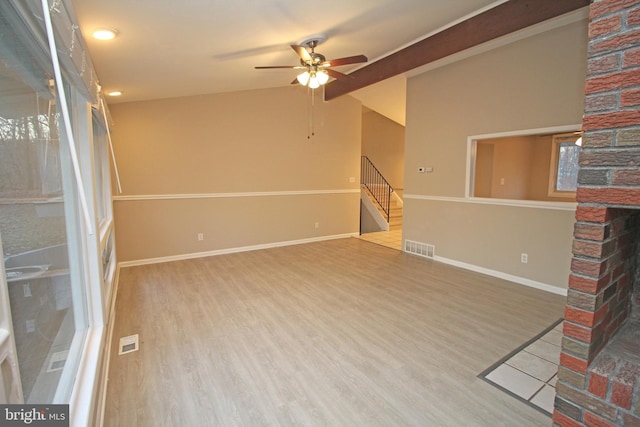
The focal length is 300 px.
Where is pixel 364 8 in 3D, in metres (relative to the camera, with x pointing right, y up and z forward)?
(0.42, 1.93, 2.85)

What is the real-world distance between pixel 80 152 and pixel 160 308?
182cm

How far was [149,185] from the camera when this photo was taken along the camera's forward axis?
477 centimetres

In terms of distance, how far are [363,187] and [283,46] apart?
4.95 meters

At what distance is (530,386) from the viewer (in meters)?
2.04

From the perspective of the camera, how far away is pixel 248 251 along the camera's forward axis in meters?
5.63

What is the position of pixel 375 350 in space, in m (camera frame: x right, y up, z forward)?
(0.45, -1.11, 2.45)

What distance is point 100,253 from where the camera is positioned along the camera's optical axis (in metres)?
2.40

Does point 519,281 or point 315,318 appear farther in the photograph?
point 519,281

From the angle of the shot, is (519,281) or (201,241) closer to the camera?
(519,281)

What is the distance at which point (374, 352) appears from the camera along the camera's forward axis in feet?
7.96

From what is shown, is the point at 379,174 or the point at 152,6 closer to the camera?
the point at 152,6

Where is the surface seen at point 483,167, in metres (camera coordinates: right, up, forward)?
(2.45, 0.69, 4.55)

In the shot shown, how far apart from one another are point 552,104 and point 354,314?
3.26m

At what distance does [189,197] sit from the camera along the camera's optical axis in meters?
5.09

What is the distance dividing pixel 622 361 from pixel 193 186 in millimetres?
5230

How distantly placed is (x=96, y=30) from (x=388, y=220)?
21.3 ft

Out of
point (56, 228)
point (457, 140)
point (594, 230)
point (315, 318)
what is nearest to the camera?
point (594, 230)

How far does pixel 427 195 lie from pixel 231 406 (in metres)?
4.20

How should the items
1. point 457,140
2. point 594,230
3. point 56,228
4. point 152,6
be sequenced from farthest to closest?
point 457,140
point 152,6
point 56,228
point 594,230

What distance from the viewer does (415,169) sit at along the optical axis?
5219 mm

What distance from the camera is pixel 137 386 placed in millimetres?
2061

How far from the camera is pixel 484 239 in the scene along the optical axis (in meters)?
4.30
